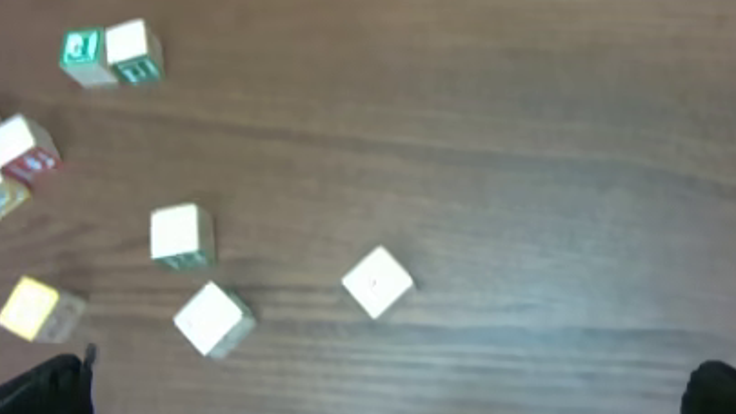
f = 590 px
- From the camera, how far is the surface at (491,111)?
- Approximately 39.5 centimetres.
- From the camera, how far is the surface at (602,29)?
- Approximately 40.0 centimetres.
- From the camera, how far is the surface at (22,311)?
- Approximately 37.3 centimetres.
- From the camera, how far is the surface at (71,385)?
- Approximately 9.4 centimetres.
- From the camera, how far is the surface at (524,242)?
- Approximately 36.2 centimetres.
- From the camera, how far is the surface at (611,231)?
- Approximately 35.4 centimetres.
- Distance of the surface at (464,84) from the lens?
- Approximately 40.6 centimetres.
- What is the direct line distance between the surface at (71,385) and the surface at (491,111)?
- Approximately 34.0 centimetres.
